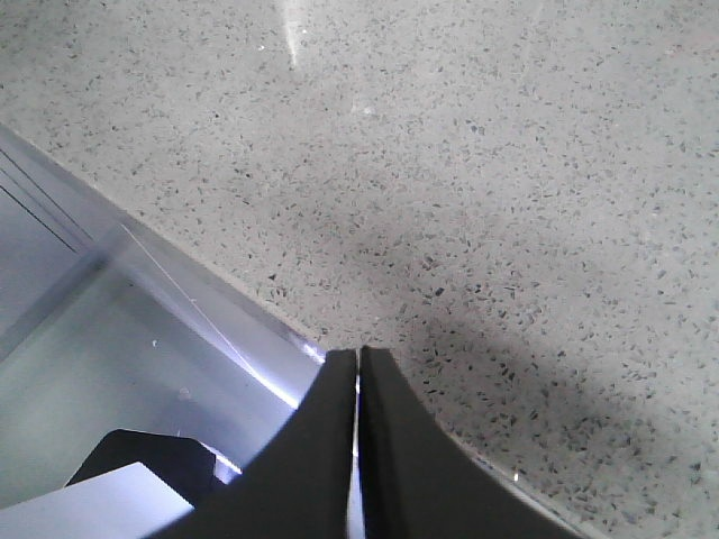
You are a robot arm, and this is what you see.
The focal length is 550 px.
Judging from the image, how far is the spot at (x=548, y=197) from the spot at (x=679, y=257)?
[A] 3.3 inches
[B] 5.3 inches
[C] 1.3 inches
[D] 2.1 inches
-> [D]
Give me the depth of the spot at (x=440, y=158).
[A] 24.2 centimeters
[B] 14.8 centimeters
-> [A]
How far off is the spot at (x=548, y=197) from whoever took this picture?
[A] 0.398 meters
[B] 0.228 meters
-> [B]
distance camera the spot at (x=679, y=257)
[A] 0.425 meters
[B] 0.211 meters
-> [B]
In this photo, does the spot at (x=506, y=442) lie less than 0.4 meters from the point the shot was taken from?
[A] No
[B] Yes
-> [B]
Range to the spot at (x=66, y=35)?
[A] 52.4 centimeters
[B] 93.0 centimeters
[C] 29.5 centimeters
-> [C]
